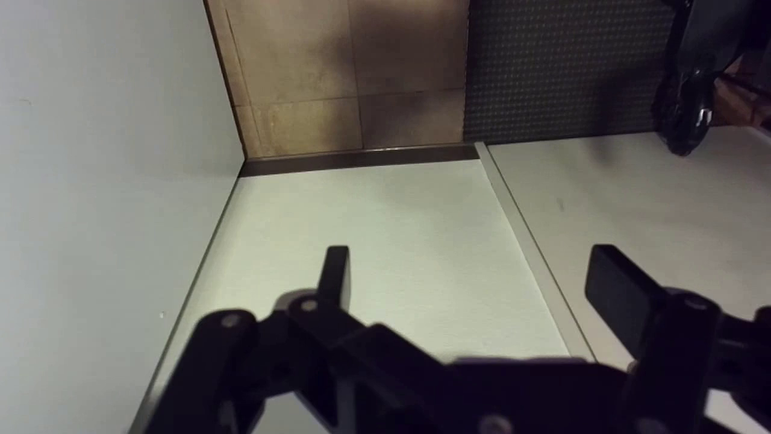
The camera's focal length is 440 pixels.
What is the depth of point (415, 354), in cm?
9.0
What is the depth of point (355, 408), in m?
0.10
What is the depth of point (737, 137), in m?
1.52
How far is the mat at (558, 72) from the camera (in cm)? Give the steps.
Real size ≈ 64.9 cm
Edges: (467, 72), (663, 72)
Apparent size = 663 − 467 = 196 px
Distance from the camera = focal length × real size ÷ apparent size = 440 × 64.9 ÷ 196 = 145.7 cm
